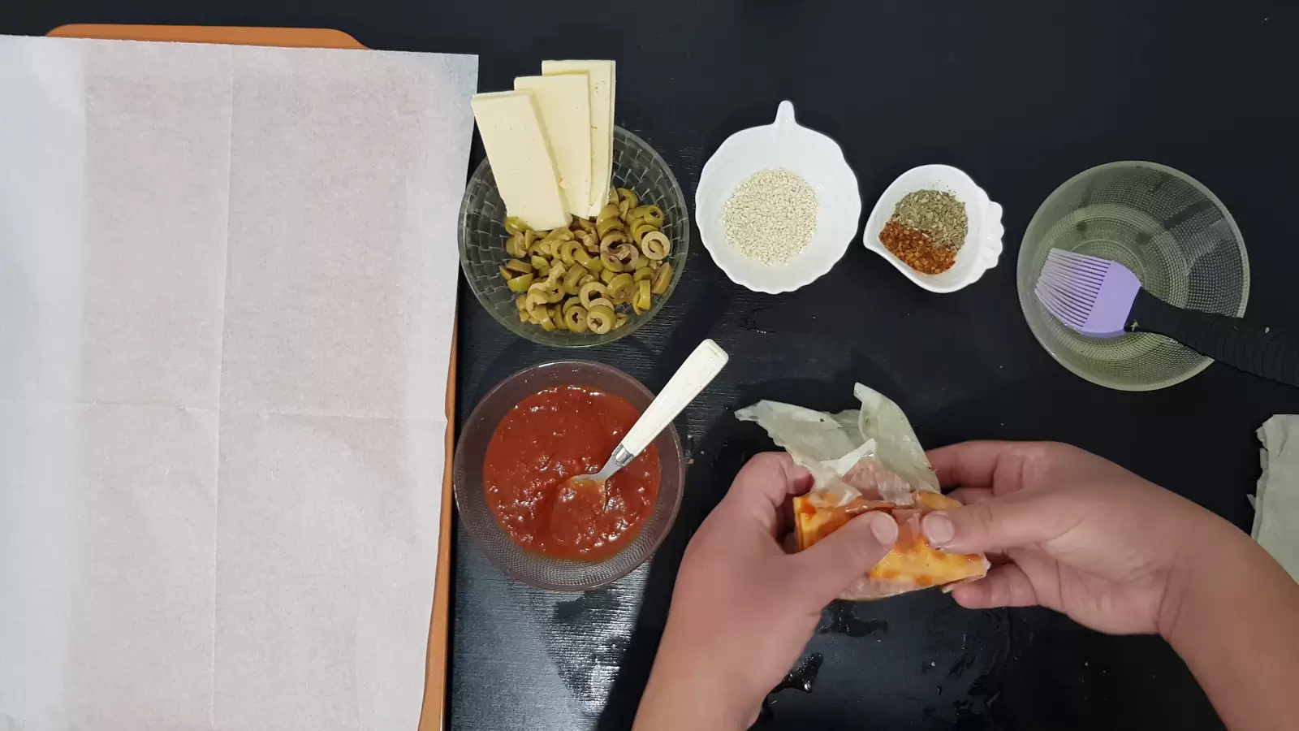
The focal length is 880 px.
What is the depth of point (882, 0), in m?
0.537
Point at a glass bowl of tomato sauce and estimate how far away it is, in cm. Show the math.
Position in the image: (542, 464)
Edge pixels: (516, 374), (614, 579)
Size in pixels = √((614 − 516)² + (579 − 374)²) = 227 px
Real size ≈ 12.7 cm
Distance = focal length × real size / size in pixels = 880 × 12.7 / 227 = 49.2 cm
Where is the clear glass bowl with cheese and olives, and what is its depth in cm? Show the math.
Position in the image: (569, 215)
Edge pixels: (543, 64), (595, 342)
Size in pixels = √((595 − 543)² + (342 − 64)²) = 283 px
Real size ≈ 15.9 cm
Distance = focal length × real size / size in pixels = 880 × 15.9 / 283 = 49.4 cm
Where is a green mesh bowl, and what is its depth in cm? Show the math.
Position in the image: (1146, 246)
Edge pixels: (1110, 387), (1159, 166)
Size in pixels = √((1159 − 1110)² + (387 − 166)²) = 226 px
Real size ≈ 13.1 cm
Distance = focal length × real size / size in pixels = 880 × 13.1 / 226 = 51.0 cm
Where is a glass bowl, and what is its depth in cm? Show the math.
Position in the image: (486, 519)
Edge pixels: (512, 376), (608, 581)
Size in pixels = √((608 − 512)² + (581 − 376)²) = 226 px
Real size ≈ 12.6 cm
Distance = focal length × real size / size in pixels = 880 × 12.6 / 226 = 49.1 cm
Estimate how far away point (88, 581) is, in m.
0.529
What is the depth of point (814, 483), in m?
0.483
